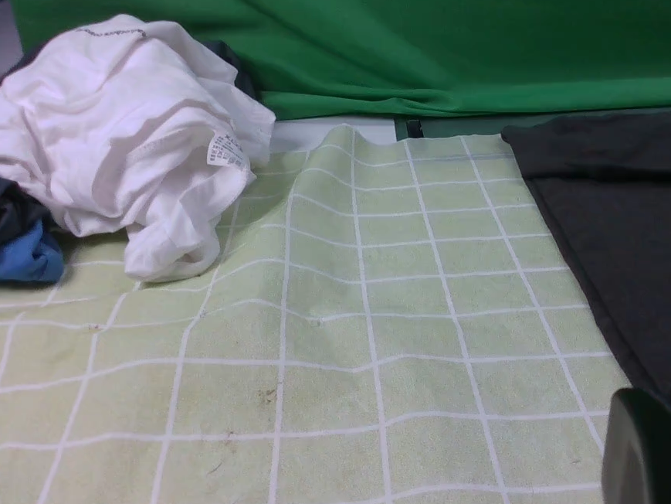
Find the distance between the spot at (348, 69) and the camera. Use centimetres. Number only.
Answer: 62.8
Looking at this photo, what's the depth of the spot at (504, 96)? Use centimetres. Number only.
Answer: 61.9
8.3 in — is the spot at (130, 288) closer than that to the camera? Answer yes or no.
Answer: no
